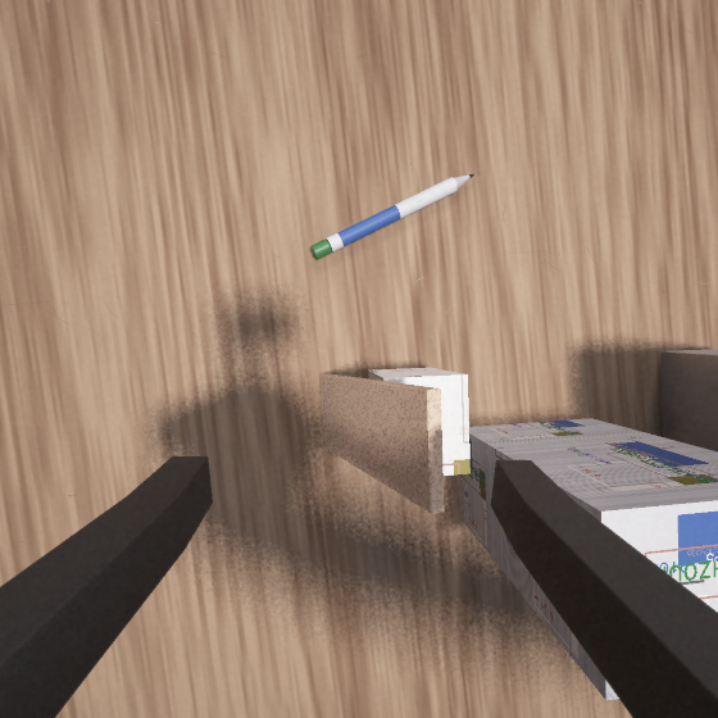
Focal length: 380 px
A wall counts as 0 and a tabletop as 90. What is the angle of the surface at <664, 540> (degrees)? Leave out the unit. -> 90
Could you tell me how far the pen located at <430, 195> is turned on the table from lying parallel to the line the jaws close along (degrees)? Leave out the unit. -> 28
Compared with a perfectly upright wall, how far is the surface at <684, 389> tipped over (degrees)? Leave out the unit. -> 23
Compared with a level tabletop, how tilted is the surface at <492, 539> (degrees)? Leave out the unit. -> 90
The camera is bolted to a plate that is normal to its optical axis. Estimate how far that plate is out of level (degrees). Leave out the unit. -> 6
